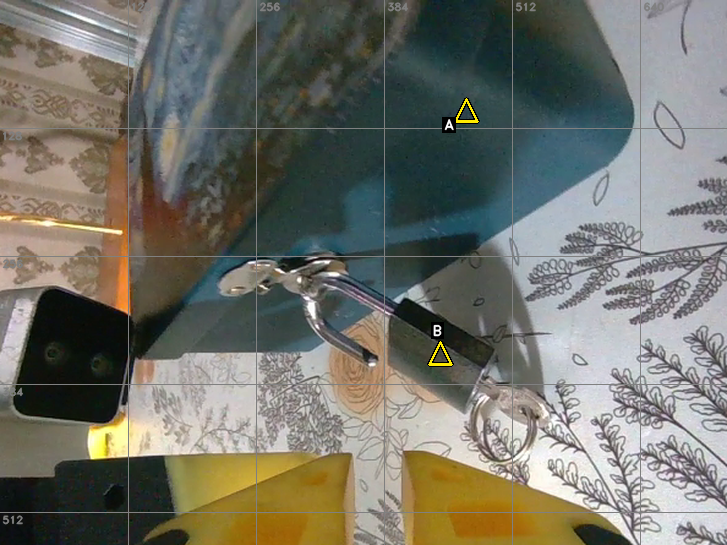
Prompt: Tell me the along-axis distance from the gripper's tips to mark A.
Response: about 2.3 cm

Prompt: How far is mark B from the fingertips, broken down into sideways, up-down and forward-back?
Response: right by 1.7 cm, then up by 0.4 cm, then forward by 3.8 cm

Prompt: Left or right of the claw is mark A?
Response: right

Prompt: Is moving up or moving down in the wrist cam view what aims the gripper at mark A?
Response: up

